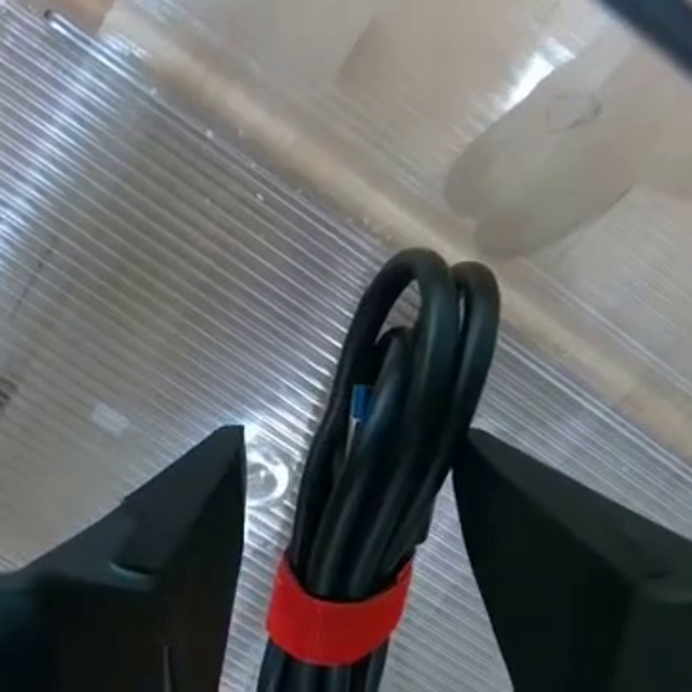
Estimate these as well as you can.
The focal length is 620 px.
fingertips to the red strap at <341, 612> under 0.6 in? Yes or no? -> No
